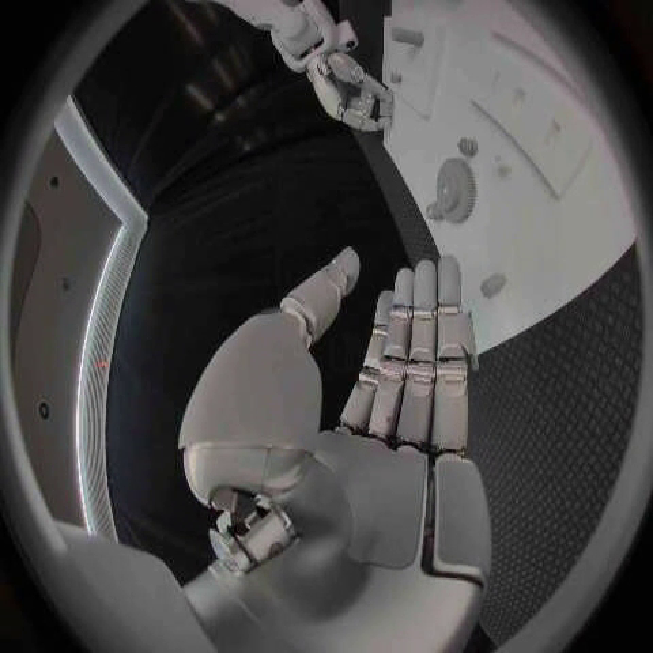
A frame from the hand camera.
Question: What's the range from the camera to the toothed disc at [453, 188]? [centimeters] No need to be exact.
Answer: 15 cm

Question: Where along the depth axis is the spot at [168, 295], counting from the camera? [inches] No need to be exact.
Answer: 31 in

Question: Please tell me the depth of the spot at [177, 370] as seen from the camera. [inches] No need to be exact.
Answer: 26 in

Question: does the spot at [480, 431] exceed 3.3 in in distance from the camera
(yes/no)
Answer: yes

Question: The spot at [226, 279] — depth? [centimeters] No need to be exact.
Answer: 78 cm

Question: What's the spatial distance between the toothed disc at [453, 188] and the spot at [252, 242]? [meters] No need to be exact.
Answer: 0.89 m

